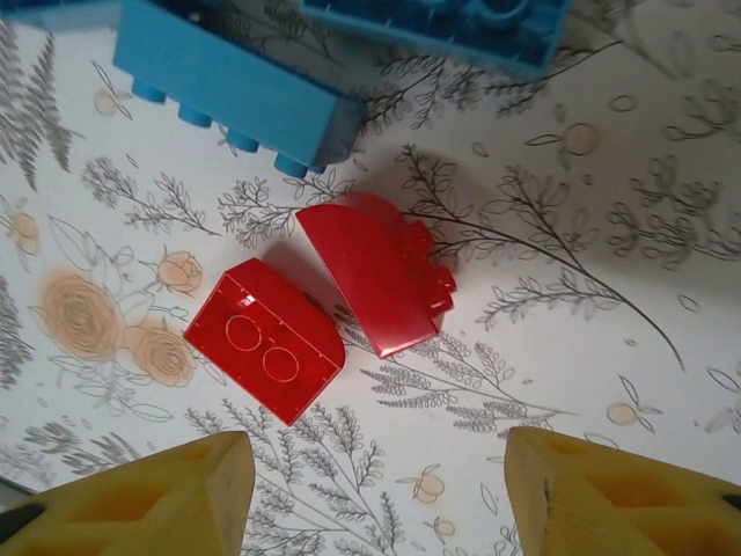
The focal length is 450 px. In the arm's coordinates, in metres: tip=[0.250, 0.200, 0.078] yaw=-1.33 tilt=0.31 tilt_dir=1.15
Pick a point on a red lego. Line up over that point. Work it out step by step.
Red lego: at (258, 329)
Where the gripper would land: (424, 332)
Error right in the image: about -0.051 m
Error up in the image: about 0.005 m
Image right, in the arm's axes = (cos(yaw), sin(yaw)) = (cos(-1.33), sin(-1.33)) = (0.238, -0.971)
Image up, in the arm's axes = (-sin(yaw), cos(yaw)) = (0.971, 0.238)
Move = error right * image right + error up * image up = -0.051 * (0.238, -0.971) + 0.005 * (0.971, 0.238) = (-0.007, 0.051) m
Target = tip + move = (0.250, 0.200) + (-0.007, 0.051) = (0.243, 0.251) m
Distance to move = sqrt((-0.007)^2 + 0.051^2) = 0.051 m
Lined up before the move (within 0.02 m)? 0.051 >= 0.02, so no
